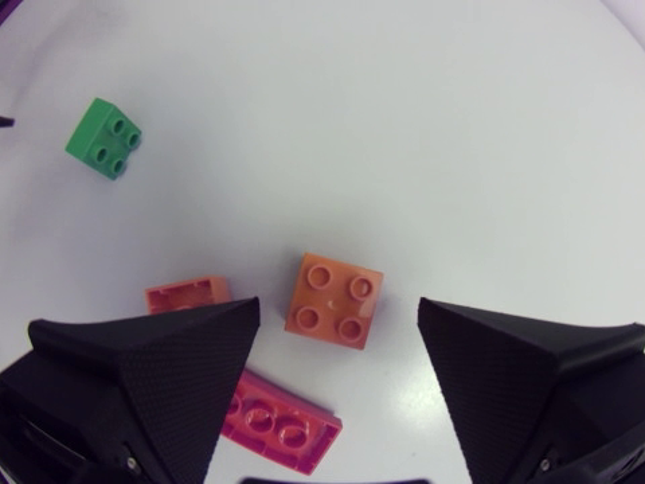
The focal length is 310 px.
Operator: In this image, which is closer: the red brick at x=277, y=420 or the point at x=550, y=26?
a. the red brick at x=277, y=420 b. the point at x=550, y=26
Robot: a.
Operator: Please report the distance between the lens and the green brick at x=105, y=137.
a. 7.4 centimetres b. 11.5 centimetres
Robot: b.
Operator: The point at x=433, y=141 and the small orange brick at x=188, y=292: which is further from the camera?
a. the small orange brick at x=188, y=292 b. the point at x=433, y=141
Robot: b.
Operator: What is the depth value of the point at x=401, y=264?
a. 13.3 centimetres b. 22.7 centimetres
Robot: a.
